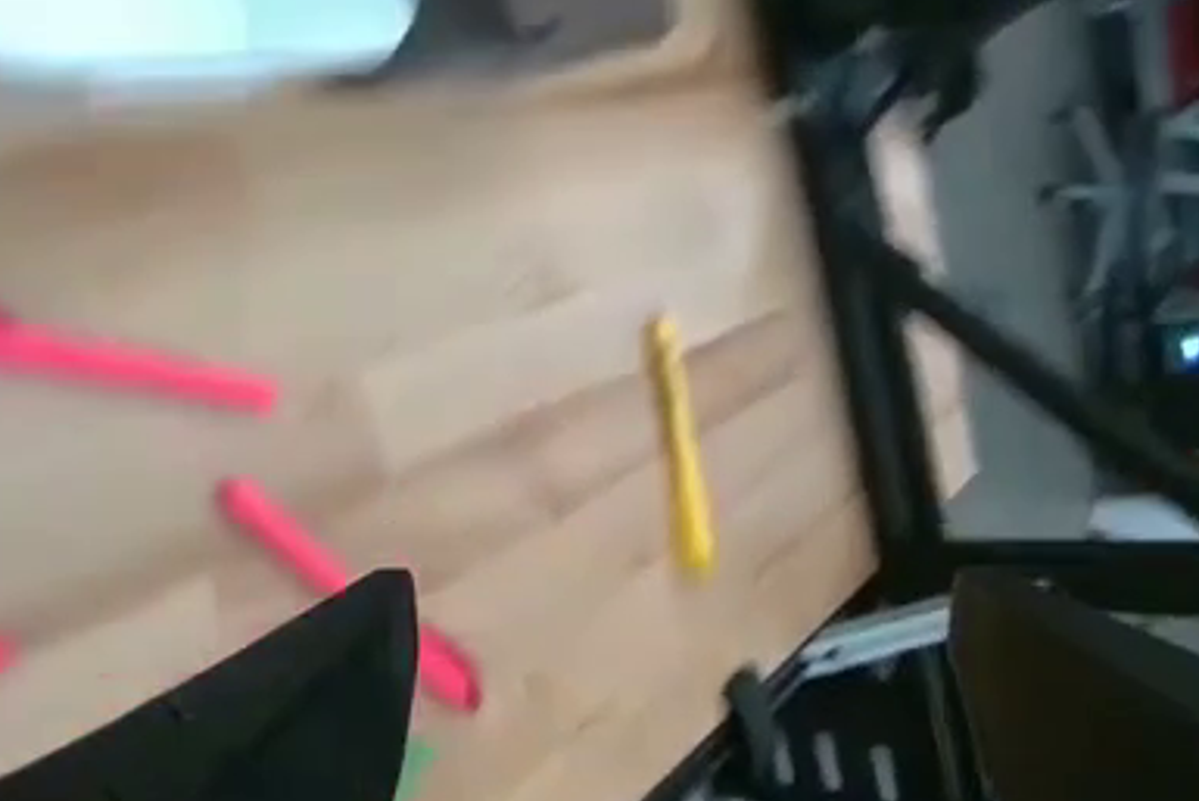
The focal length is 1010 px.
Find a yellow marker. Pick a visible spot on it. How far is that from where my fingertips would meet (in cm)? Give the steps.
Where the fingertips would meet: pixel (697, 622), depth: about 11.0 cm
Yellow marker: pixel (668, 359), depth: about 51.5 cm
Ahead = object depth - fingertip depth = 51.5 - 11.0 = 40.5 cm
Right of the fingertips: about 2.3 cm
Down from the fingertips: about -6.3 cm
Distance = sqrt(ahead^2 + right^2 + down^2) = sqrt(40.5^2 + 2.3^2 + (-6.3)^2) = 41.1 cm
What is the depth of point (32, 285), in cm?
29.9
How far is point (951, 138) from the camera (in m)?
2.915
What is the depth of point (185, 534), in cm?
33.1
